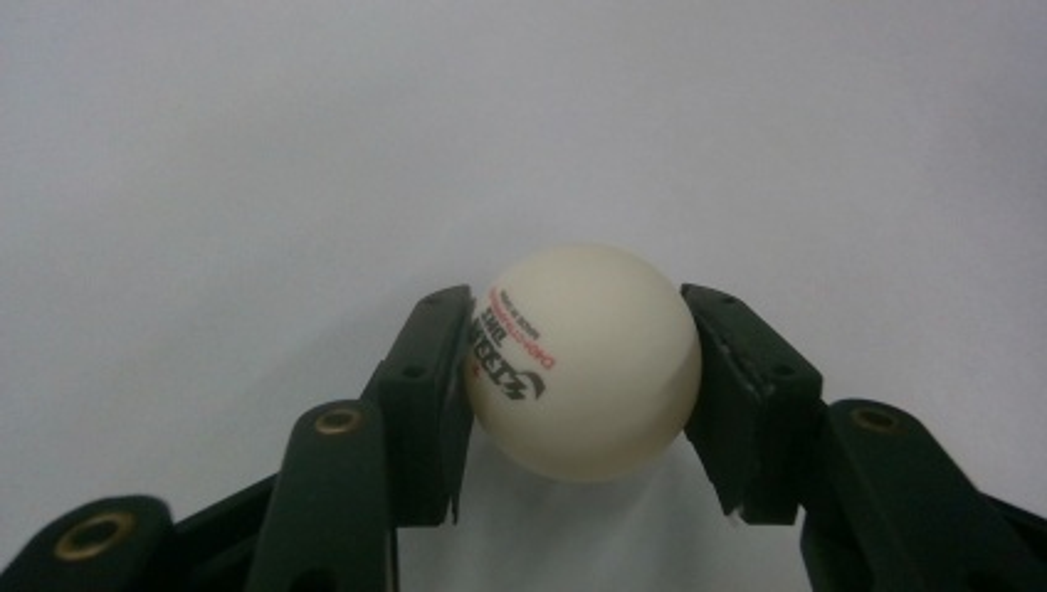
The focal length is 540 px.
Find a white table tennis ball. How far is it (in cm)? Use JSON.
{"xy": [583, 361], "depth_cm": 6.4}
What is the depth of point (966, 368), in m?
0.138
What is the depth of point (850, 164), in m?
0.165
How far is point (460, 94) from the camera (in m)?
0.154
